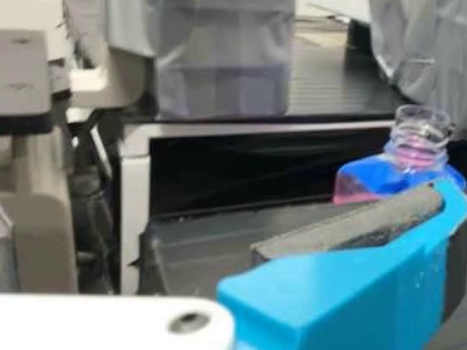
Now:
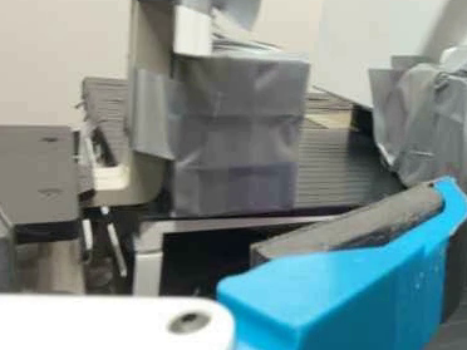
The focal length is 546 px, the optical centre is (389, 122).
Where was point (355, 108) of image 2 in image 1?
[352, 25]
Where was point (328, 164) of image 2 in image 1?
[323, 78]
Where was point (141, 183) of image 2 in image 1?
[121, 84]
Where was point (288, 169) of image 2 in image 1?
[280, 72]
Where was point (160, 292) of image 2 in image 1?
[149, 201]
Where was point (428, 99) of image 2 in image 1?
[430, 3]
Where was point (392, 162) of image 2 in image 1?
[391, 74]
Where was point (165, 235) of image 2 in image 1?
[150, 139]
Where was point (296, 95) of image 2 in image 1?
out of view
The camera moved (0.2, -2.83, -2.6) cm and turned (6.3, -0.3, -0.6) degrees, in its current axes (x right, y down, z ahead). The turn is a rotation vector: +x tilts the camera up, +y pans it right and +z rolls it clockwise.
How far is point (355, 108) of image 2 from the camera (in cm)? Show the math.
In image 1: (352, 25)
Lens distortion: small
Corrected for the turn = (352, 25) rotated by (-6.3, 0.3, 0.6) degrees = (356, 86)
Shift in y = 86 − 108 = -22 px
Pixels from centre = 86 − 122 = -36 px
Depth = (focal length × move down − pixels from centre × move ahead) ÷ shift = (546 × (-2.83) − (-36) × (-2.6)) ÷ (-22) = (-1545.18 − 93.6) ÷ (-22) = -1638.78 ÷ (-22) = 74.5 cm
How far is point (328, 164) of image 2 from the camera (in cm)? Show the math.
In image 1: (323, 78)
Lens distortion: small
Corrected for the turn = (323, 78) rotated by (-6.3, 0.3, 0.6) degrees = (326, 137)
Shift in y = 137 − 164 = -27 px
Pixels from centre = 137 − 122 = 15 px
Depth = (focal length × move down − pixels from centre × move ahead) ÷ shift = (546 × (-2.83) − 15 × (-2.6)) ÷ (-27) = (-1545.18 − (-39)) ÷ (-27) = -1506.18 ÷ (-27) = 55.8 cm
